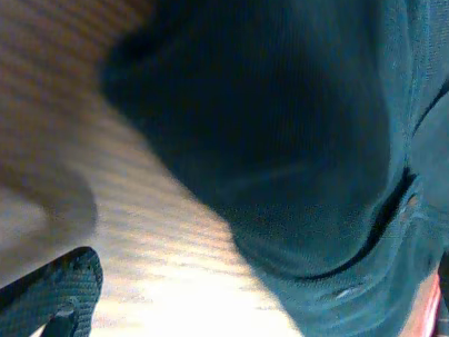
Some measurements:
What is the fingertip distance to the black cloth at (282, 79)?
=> The fingertips are 1.9 inches from the black cloth at (282, 79).
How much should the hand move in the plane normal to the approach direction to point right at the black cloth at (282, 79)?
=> To center the black cloth at (282, 79) on the tool axis, the gripper moves 0.1 inches right and 1.8 inches up.
